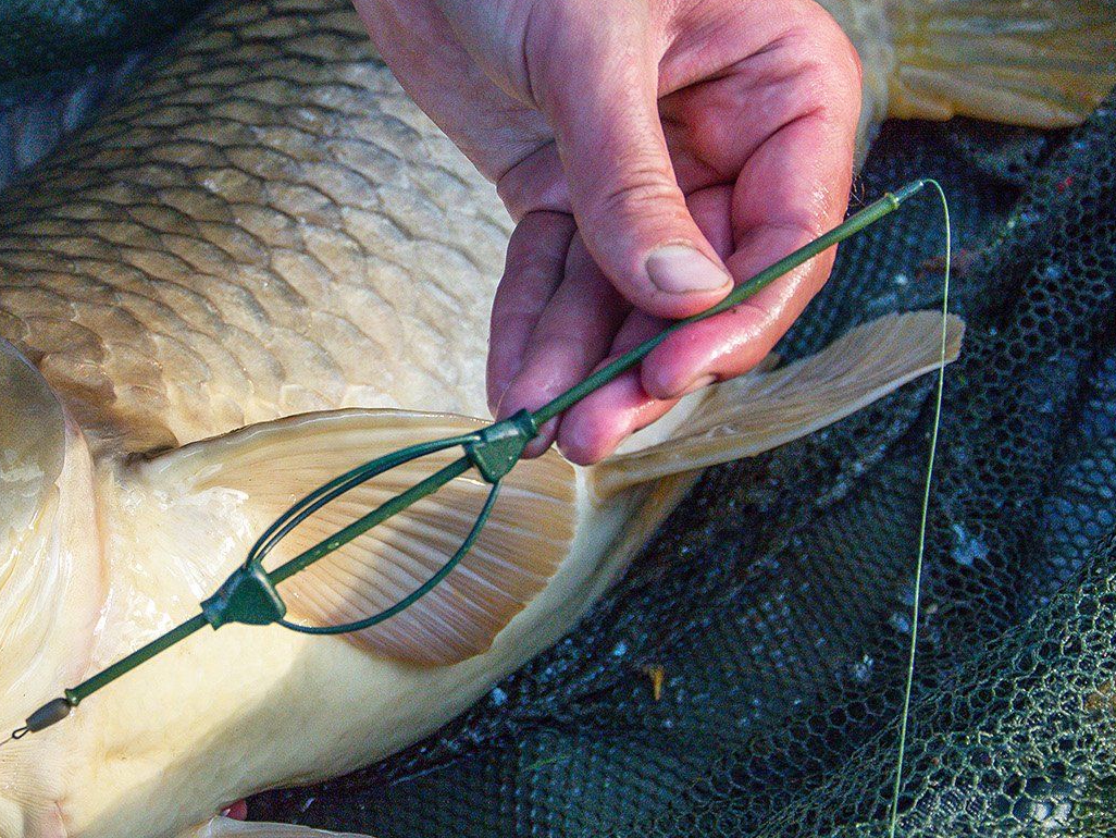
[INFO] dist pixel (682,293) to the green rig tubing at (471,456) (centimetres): 4.8
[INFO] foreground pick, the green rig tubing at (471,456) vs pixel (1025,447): green rig tubing at (471,456)
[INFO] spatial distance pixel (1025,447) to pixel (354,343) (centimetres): 18.1
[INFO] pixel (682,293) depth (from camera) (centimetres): 36.9
